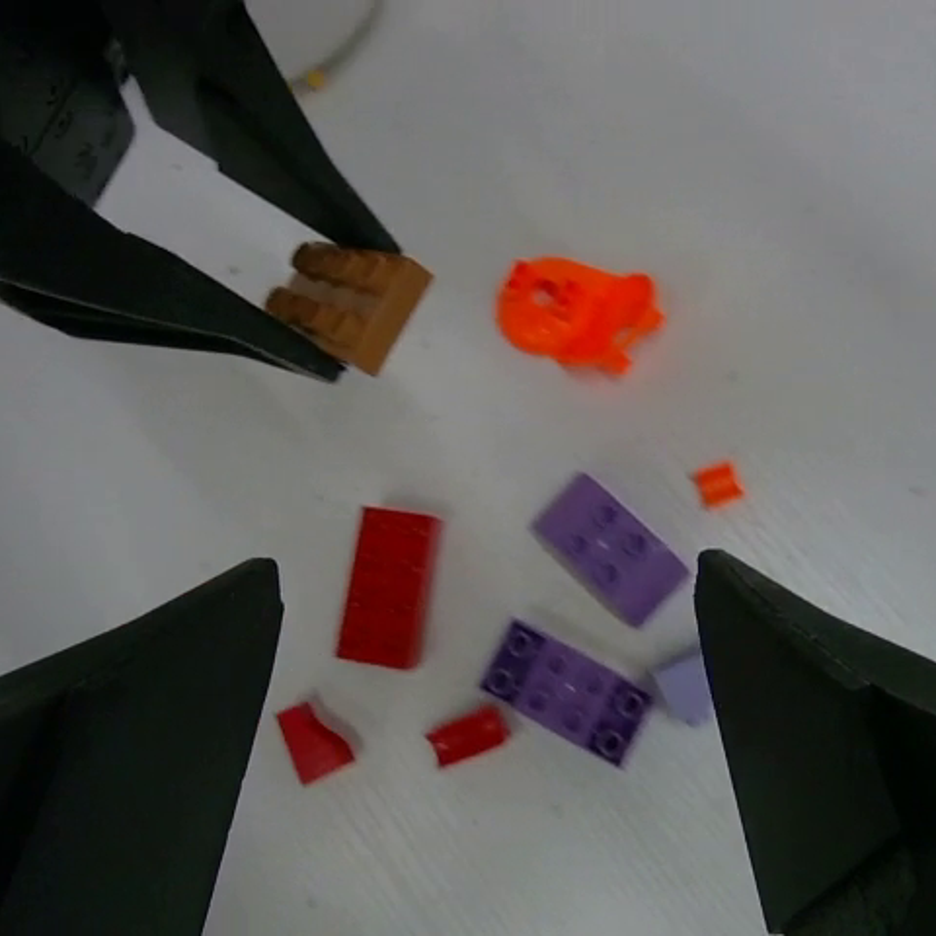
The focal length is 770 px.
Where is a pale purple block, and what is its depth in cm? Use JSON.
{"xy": [585, 527], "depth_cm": 30.7}
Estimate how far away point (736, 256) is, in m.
0.339
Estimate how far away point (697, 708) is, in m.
0.278
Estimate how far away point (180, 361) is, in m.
0.371
